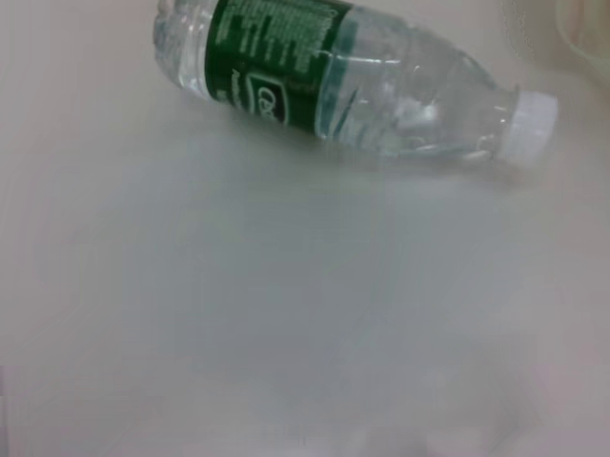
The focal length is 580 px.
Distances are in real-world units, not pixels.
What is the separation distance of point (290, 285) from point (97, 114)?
134mm

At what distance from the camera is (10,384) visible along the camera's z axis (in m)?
0.238

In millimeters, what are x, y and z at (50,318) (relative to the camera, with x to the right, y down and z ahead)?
(-112, 38, 249)

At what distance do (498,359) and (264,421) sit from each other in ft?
0.326

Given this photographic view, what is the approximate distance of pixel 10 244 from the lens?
0.866ft

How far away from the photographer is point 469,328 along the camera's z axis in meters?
0.246

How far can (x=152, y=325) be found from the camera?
0.247 m

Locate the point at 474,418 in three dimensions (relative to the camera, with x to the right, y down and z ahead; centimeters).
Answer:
(6.5, 7.5, 23.1)

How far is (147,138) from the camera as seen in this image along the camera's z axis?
0.287 m

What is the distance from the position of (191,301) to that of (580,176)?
0.623 ft

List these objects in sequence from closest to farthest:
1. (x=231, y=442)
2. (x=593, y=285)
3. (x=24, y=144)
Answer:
1. (x=231, y=442)
2. (x=593, y=285)
3. (x=24, y=144)

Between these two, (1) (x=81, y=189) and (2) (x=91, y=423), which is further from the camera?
(1) (x=81, y=189)

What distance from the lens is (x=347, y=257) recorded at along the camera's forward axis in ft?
0.850

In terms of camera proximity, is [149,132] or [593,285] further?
[149,132]

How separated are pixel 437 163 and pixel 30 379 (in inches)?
8.00

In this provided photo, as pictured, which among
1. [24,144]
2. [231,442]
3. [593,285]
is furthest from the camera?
[24,144]

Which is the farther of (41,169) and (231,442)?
(41,169)

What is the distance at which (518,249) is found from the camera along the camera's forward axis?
10.24 inches

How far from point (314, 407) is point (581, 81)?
213 mm

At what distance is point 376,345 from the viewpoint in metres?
0.243

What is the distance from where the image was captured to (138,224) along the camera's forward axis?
0.268m

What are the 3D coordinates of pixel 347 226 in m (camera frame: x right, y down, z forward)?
(0.017, -0.002, 0.266)

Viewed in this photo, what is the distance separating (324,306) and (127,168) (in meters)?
0.117
